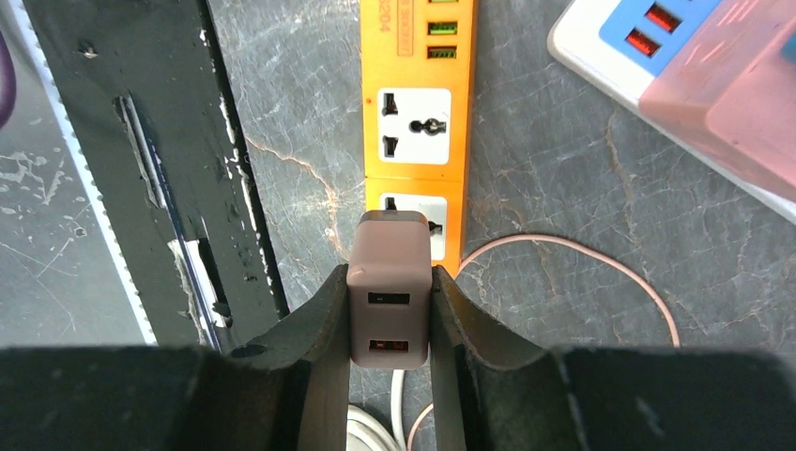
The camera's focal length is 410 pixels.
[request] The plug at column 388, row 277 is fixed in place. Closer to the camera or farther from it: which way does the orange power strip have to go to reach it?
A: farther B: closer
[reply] B
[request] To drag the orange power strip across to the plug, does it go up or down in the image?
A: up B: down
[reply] B
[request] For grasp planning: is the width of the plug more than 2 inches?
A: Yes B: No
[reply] B
